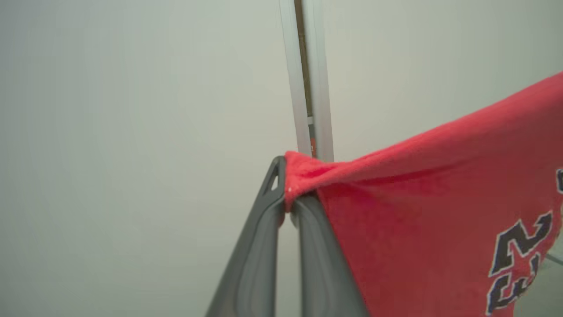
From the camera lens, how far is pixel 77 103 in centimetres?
34.5

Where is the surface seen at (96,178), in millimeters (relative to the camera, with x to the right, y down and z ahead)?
(-328, 48, 369)

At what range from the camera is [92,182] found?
1.209 ft

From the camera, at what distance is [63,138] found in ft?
1.14

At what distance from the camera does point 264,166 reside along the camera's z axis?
43.9 cm

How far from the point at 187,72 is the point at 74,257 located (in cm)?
40.4

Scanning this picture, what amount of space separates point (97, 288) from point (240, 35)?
1.838 feet

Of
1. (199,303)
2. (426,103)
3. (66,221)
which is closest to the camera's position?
(66,221)

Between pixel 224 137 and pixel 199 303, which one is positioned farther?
pixel 199 303

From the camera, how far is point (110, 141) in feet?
1.20

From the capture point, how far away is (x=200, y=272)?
0.44 metres

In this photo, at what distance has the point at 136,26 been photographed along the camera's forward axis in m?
0.35

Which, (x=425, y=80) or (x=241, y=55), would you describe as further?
(x=425, y=80)

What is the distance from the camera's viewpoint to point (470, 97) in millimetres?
508

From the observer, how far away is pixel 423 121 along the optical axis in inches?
20.06

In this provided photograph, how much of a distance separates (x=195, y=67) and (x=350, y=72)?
1.010 feet

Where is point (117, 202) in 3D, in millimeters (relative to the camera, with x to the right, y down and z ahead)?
(-299, 93, 383)

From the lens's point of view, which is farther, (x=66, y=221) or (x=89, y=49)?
(x=66, y=221)

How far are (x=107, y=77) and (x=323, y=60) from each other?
39.1 cm

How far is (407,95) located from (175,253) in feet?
1.99

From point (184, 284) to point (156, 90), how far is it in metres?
0.39

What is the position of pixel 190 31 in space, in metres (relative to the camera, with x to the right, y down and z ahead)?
(-0.158, -0.210, 0.369)

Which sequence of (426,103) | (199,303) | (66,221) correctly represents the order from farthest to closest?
(426,103) → (199,303) → (66,221)
